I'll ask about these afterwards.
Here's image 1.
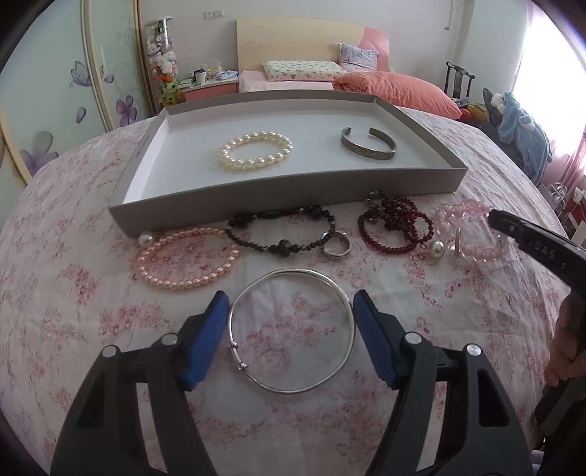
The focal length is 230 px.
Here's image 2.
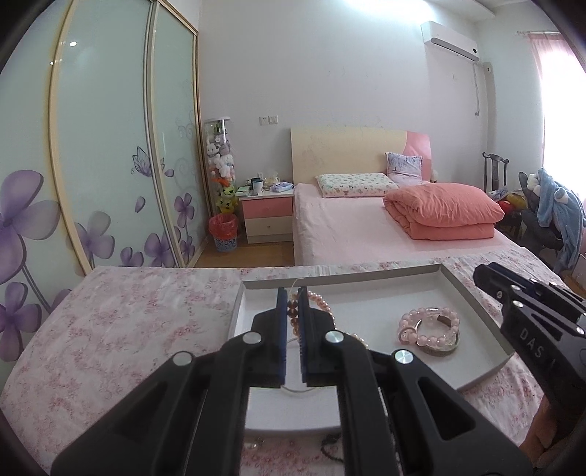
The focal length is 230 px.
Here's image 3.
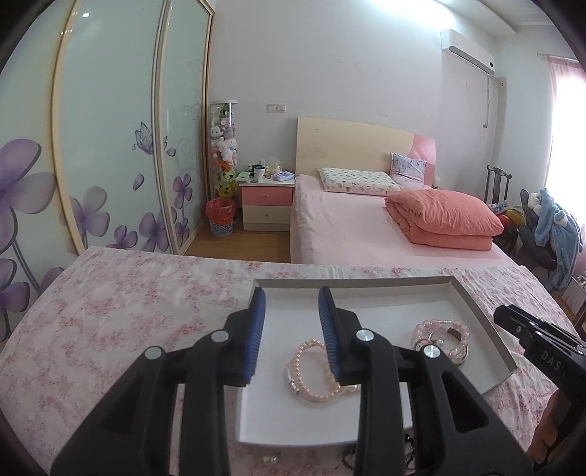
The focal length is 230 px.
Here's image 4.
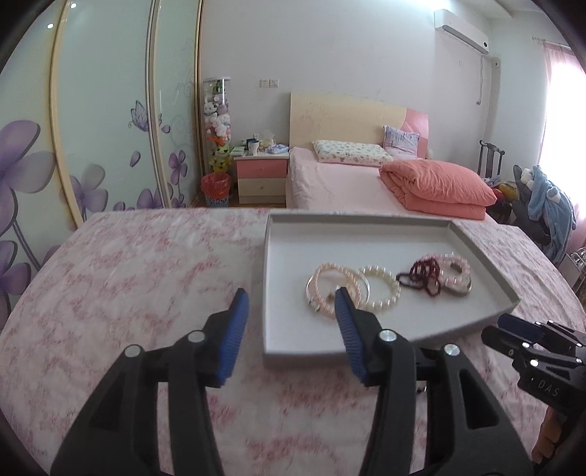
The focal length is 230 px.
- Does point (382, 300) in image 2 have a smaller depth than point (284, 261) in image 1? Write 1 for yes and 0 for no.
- 0
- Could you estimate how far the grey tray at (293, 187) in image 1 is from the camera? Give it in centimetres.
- 15.0 centimeters.
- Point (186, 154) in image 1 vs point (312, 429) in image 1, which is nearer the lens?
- Point (312, 429) in image 1.
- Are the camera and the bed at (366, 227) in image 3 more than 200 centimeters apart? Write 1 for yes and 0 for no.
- 0
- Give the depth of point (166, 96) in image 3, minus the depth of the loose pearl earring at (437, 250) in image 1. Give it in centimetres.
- 96.9 centimeters.
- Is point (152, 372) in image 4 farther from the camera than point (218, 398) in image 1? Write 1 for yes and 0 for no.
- 0
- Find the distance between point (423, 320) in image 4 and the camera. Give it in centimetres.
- 20.7 centimeters.
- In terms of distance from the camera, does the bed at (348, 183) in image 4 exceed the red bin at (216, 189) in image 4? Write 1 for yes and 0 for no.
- 0
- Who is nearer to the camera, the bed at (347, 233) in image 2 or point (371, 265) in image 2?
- Point (371, 265) in image 2.
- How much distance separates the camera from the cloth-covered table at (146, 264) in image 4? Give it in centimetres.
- 26.5 centimeters.
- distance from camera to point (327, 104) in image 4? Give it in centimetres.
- 182.5 centimeters.
